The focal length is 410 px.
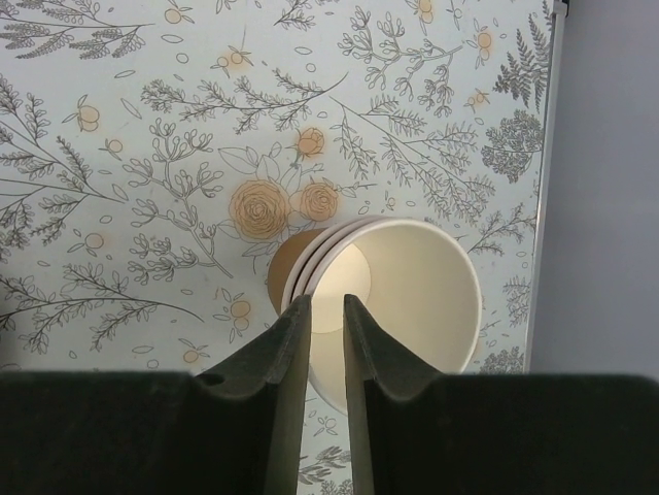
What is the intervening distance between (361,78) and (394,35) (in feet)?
0.134

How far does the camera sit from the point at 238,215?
0.256 metres

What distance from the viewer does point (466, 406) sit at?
3.2 cm

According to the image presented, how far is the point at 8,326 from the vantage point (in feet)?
0.709

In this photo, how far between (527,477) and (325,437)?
29.7 centimetres

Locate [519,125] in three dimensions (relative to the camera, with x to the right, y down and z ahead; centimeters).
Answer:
(15.8, -10.5, 33.4)

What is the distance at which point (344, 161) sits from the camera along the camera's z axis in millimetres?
279

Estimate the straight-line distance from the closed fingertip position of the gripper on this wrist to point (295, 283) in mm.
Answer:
35

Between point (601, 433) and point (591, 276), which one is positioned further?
point (591, 276)

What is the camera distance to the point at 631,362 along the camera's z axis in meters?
0.322

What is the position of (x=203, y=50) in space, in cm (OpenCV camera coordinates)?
(-7.5, -11.9, 23.6)

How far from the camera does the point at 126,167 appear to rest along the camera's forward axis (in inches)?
9.00

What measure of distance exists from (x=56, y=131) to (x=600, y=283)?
41.2 centimetres

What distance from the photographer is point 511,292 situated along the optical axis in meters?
0.353

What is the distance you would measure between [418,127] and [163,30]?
0.178 meters

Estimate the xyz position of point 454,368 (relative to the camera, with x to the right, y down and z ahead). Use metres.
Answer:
(0.059, 0.055, 0.191)

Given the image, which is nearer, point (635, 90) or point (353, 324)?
point (353, 324)

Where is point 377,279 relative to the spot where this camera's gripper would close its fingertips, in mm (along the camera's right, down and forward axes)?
(32, -1, 112)

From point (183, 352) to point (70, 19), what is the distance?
19.5 cm

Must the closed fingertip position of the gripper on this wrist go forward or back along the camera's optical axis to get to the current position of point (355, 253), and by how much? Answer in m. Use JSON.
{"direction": "forward", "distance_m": 0.116}

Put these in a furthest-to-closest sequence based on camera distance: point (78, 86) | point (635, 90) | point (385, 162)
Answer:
point (635, 90), point (385, 162), point (78, 86)

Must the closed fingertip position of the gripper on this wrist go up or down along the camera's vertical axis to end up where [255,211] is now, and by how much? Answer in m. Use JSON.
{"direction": "up", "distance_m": 0.045}

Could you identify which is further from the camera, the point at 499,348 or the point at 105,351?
the point at 499,348

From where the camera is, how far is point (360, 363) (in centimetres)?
8.5

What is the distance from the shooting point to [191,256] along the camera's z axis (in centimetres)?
24.8

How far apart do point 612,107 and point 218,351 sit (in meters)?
0.369

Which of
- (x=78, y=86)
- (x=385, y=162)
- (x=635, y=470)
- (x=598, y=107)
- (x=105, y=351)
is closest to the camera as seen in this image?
(x=635, y=470)
